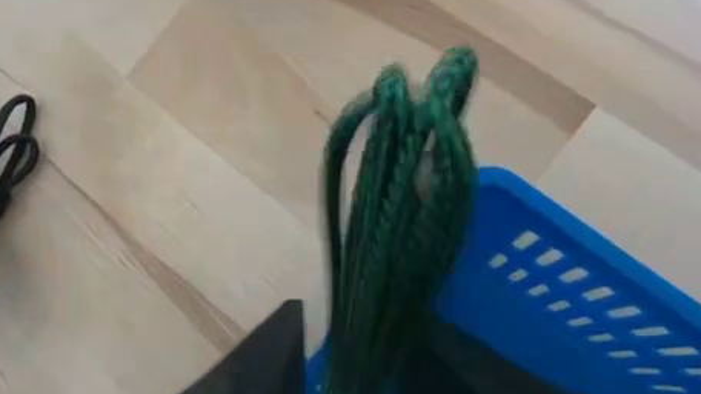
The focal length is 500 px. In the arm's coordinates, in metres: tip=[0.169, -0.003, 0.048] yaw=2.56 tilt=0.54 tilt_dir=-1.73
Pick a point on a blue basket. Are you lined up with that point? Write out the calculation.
Blue basket: at (569, 339)
Going straight down, the gripper lands at: (351, 318)
Error right in the picture ~ 0.058 m
Error up in the picture ~ -0.008 m
Picture right, in the arm's axes = (cos(yaw), sin(yaw)) = (cos(2.56), sin(2.56)) = (-0.836, 0.549)
Picture up, in the arm's axes = (-sin(yaw), cos(yaw)) = (-0.549, -0.836)
Move = error right * picture right + error up * picture up = 0.058 * (-0.836, 0.549) + (-0.008) * (-0.549, -0.836) = (-0.044, 0.039) m
Target = tip + move = (0.169, -0.003) + (-0.044, 0.039) = (0.125, 0.036) m
Distance to move = sqrt((-0.044)**2 + 0.039**2) = 0.059 m
Lined up (within 0.02 m)? 0.059 >= 0.02, so no
